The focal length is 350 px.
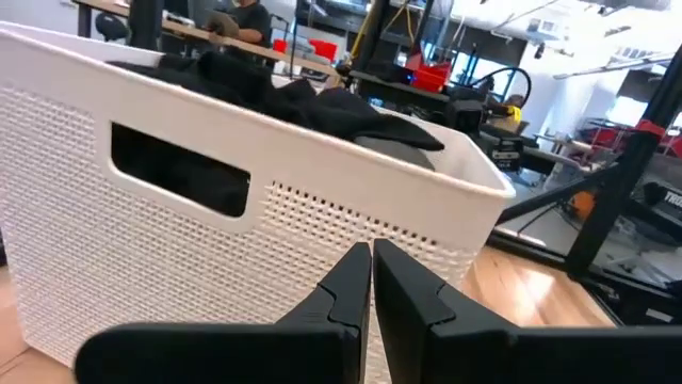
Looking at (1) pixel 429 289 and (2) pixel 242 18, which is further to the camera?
(2) pixel 242 18

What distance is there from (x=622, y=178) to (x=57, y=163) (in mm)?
820

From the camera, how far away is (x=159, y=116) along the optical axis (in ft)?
0.507

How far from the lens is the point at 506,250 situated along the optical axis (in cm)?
78.6

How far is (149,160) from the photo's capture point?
18.9 centimetres

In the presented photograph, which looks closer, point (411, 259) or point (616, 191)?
point (411, 259)

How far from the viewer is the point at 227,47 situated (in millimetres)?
2385

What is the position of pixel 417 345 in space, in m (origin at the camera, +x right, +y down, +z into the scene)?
(0.013, 0.027, 0.063)

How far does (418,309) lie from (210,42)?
274.2 cm

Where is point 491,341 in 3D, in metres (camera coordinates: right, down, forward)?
(0.016, 0.016, 0.038)

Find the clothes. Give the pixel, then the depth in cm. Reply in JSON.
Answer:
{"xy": [309, 101], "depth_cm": 30.2}

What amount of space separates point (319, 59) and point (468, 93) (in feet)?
5.537

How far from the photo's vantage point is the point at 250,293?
0.565 feet

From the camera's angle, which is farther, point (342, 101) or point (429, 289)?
point (342, 101)

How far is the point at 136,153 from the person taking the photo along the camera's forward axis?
0.187 metres

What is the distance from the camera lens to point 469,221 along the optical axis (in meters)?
0.136

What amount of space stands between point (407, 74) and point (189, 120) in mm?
1020

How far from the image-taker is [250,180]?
0.153 m
